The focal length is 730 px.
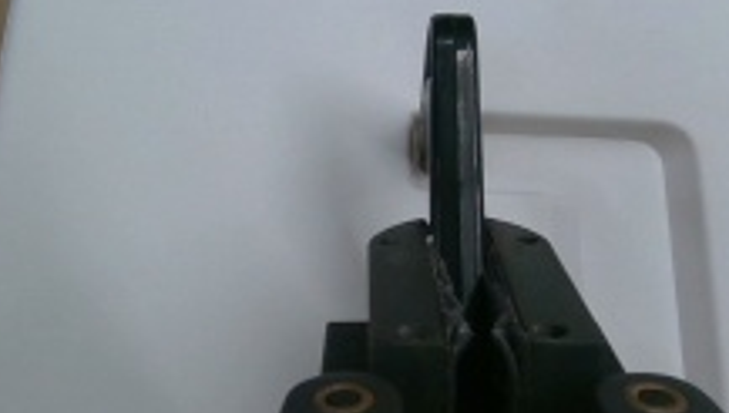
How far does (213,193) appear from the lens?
0.16 m

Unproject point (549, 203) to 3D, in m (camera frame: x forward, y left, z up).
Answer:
(0.176, -0.045, 0.001)

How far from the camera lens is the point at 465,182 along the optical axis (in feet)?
0.36

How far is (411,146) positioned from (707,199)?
7.3 cm

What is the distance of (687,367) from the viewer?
16.6 centimetres

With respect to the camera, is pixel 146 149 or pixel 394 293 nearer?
pixel 394 293

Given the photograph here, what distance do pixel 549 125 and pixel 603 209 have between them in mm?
24

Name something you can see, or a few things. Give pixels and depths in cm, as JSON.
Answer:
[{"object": "handle", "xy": [451, 129], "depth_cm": 11.4}]

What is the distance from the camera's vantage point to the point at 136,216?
0.522 ft

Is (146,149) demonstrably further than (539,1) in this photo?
No

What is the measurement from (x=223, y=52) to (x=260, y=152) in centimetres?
2.7

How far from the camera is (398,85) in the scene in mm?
175

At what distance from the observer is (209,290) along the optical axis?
154mm

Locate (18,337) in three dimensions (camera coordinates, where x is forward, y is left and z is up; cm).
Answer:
(14.2, 6.7, -2.6)

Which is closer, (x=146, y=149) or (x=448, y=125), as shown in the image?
(x=448, y=125)

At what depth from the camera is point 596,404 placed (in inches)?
2.83

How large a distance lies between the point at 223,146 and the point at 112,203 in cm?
2.7

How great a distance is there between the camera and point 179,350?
0.15 m
